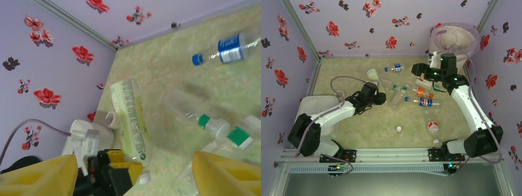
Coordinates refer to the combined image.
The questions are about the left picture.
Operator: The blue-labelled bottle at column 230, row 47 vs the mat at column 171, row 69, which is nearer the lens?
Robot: The blue-labelled bottle
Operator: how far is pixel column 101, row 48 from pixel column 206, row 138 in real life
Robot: Roughly 70.9 centimetres
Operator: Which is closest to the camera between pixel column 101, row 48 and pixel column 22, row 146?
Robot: Pixel column 22, row 146
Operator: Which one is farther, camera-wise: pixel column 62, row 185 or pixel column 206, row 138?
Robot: Pixel column 206, row 138
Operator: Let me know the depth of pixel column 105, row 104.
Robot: Roughly 75.6 centimetres
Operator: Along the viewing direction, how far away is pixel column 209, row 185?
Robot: Roughly 7.4 centimetres
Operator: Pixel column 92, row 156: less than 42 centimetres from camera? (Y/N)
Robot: Y
